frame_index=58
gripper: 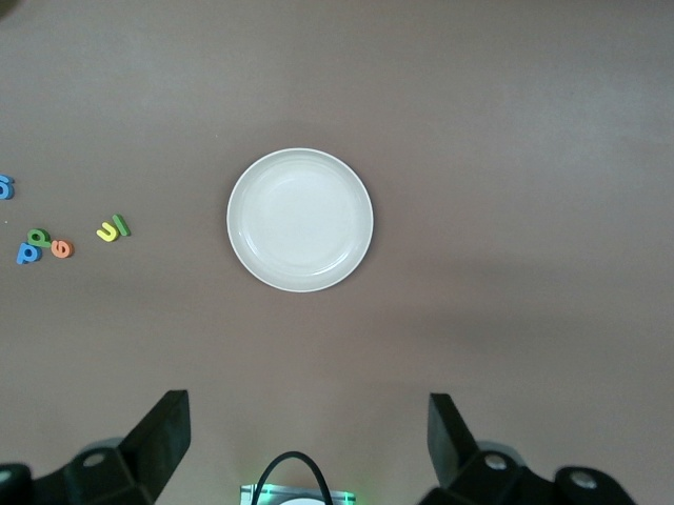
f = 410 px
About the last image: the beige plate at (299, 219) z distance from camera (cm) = 57.3
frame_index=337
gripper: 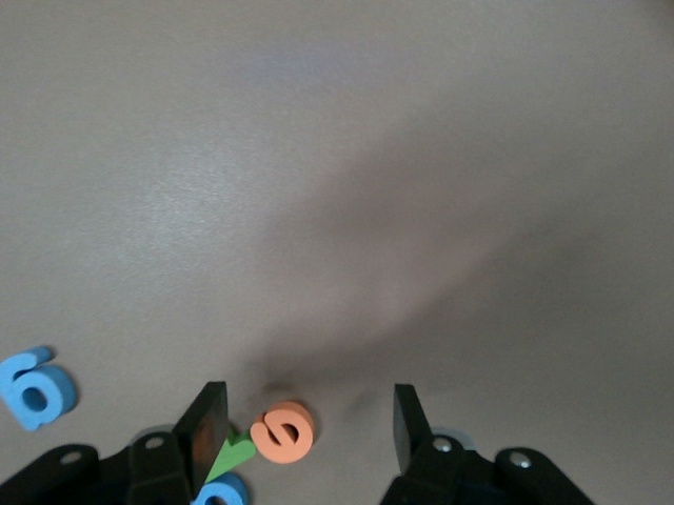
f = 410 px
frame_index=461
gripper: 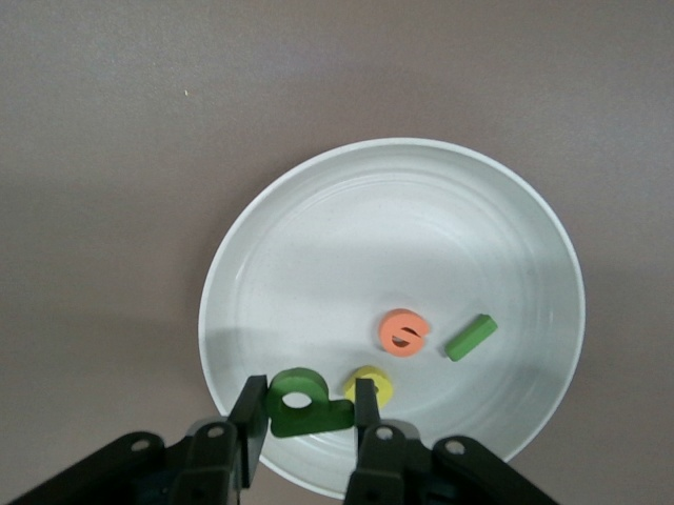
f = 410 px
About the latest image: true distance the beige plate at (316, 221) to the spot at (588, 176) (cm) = 15.0
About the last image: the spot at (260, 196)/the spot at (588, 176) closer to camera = spot at (260, 196)
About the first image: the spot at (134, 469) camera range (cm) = 11.3
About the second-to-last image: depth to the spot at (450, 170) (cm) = 16.5
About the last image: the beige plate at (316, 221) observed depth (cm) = 21.1
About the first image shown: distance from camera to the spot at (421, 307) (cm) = 61.0
